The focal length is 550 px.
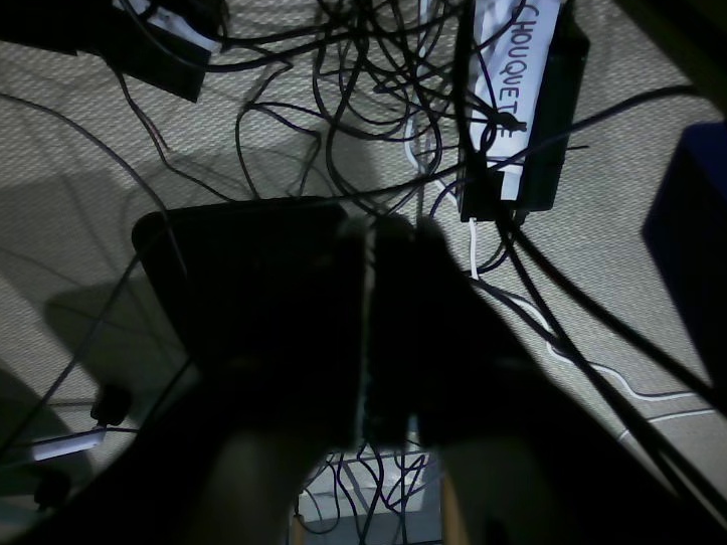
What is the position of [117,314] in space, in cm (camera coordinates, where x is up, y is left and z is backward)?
(-5.1, 29.7, -67.8)

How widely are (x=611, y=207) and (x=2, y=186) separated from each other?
2.058 feet

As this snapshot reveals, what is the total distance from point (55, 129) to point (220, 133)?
0.510ft

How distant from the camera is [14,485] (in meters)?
0.813

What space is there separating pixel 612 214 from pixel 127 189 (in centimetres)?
50.5

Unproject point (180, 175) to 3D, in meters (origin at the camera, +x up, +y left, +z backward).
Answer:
(0.094, 0.177, -0.545)

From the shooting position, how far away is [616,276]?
62.9 cm

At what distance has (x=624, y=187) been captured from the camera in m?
0.553

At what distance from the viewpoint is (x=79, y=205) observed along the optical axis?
579 mm

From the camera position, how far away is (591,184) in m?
0.553

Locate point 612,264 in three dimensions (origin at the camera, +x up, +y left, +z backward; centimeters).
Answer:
(0.9, -29.0, -62.0)

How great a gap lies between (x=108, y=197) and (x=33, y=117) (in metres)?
0.094

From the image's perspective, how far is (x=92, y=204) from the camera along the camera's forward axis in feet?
1.891

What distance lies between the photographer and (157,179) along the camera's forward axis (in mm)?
552

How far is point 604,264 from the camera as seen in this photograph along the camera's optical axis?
62.1cm

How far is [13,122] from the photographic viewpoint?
1.720ft
